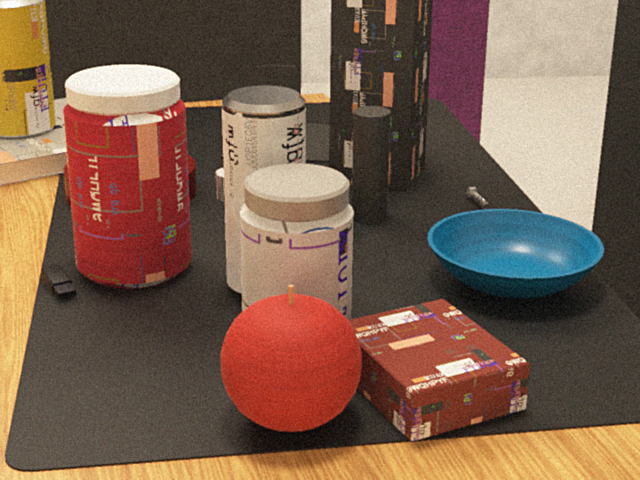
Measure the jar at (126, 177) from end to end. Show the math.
Physical span ~ 15.0 cm
Edge pixels: (122, 65), (131, 287)
Span in the image = sqrt((131 - 122)**2 + (287 - 65)**2) = 222 px
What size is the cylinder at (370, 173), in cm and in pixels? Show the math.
Physical span ~ 9.0 cm
Edge pixels: (369, 223), (372, 106)
Span in the image = sqrt((372 - 369)**2 + (223 - 106)**2) = 117 px
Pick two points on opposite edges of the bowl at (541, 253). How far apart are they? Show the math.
Physical span ~ 11.2 cm
Edge pixels: (434, 253), (602, 253)
Span in the image = 602 - 434 = 168 px
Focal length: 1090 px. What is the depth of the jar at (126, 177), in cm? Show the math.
Distance = focal length * physical span / span in the image = 1090 * 15.0 / 222 = 73.6 cm
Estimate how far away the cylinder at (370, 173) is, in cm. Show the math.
Distance = focal length * physical span / span in the image = 1090 * 9.0 / 117 = 83.8 cm
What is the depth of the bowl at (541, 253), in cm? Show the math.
Distance = focal length * physical span / span in the image = 1090 * 11.2 / 168 = 72.7 cm
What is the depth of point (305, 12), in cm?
394.9
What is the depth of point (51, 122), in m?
0.985
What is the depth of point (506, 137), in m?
3.468
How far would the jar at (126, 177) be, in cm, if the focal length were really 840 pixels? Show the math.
Distance = focal length * physical span / span in the image = 840 * 15.0 / 222 = 56.8 cm
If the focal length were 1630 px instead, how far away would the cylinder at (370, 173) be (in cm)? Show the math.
Distance = focal length * physical span / span in the image = 1630 * 9.0 / 117 = 125.4 cm
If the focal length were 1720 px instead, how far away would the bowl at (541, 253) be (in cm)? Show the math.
Distance = focal length * physical span / span in the image = 1720 * 11.2 / 168 = 114.7 cm
